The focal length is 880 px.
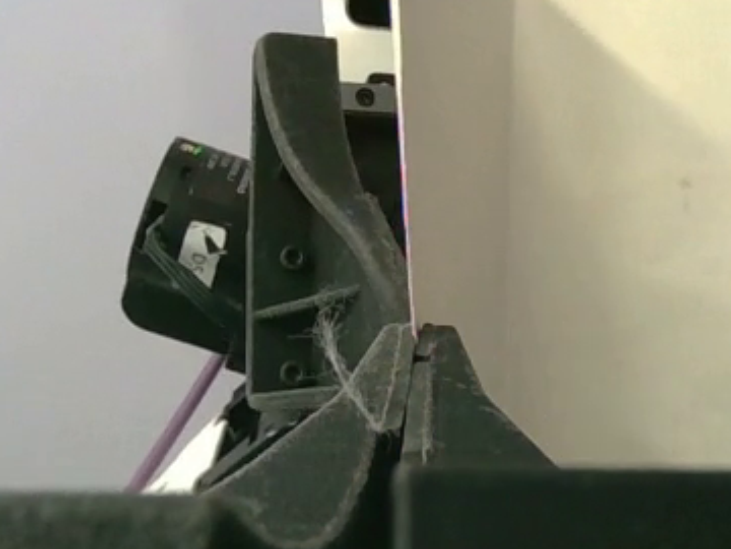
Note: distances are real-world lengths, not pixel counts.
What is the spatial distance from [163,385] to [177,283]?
1.521 ft

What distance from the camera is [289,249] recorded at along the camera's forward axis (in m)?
0.24

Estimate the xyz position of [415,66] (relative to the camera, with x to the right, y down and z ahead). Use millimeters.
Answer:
(9, -36, 150)

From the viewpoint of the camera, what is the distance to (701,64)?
6.65 inches

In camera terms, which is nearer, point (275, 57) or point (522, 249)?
point (522, 249)

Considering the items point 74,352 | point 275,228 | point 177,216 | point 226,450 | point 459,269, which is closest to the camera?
point 459,269

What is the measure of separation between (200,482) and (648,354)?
0.803ft

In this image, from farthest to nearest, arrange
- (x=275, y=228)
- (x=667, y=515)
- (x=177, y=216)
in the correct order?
(x=177, y=216)
(x=275, y=228)
(x=667, y=515)

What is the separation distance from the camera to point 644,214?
6.80 inches

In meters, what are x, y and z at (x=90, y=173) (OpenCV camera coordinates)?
(-0.205, -0.077, 0.687)

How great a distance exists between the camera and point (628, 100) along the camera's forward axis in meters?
0.17

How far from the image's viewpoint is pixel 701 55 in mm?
169

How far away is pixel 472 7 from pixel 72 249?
597mm

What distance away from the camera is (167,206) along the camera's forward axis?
0.31 m

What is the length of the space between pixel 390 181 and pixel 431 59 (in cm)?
9.2

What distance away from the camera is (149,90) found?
2.179 feet

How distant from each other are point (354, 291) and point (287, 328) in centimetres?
3.5

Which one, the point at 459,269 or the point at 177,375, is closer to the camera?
the point at 459,269

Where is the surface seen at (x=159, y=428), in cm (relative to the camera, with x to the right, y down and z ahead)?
(-17.0, 12.7, 76.5)

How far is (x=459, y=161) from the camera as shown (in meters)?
0.16

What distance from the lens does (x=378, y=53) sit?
10.68 inches

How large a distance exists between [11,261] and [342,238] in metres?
0.56
